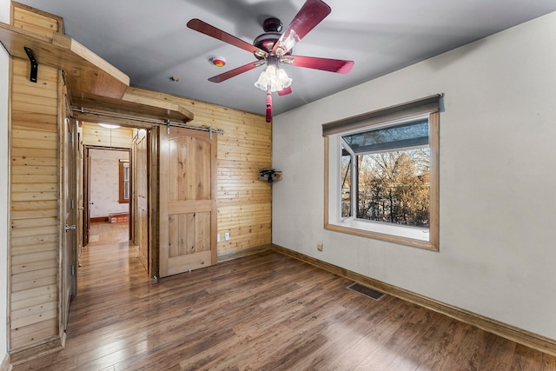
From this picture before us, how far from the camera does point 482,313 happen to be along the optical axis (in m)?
2.10

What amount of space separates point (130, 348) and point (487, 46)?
13.1ft

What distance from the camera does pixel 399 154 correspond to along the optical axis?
129 inches

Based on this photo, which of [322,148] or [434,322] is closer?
[434,322]

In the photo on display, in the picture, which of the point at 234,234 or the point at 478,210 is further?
the point at 234,234

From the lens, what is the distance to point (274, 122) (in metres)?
4.49

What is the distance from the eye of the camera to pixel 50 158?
180 cm

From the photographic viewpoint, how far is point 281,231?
4.34 metres

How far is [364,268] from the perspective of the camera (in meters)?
3.01

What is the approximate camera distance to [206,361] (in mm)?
1721

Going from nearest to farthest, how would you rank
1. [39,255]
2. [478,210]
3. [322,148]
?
1. [39,255]
2. [478,210]
3. [322,148]

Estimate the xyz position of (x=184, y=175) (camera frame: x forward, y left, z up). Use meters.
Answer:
(3.44, 1.39, 0.16)

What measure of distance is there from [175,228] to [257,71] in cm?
241

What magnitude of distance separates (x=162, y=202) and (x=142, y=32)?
203 cm

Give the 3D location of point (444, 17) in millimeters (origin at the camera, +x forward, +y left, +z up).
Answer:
(1815, -1312, 1322)

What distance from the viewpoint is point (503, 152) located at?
2.00 m

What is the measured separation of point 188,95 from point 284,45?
2309mm

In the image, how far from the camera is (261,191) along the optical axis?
4.46 meters

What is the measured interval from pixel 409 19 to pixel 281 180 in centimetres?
295

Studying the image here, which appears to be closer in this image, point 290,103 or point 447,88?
point 447,88

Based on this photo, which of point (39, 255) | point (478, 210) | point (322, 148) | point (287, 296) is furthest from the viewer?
point (322, 148)

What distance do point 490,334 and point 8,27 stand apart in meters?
4.15

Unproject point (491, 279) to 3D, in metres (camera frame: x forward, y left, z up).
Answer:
(2.06, -1.91, -0.84)
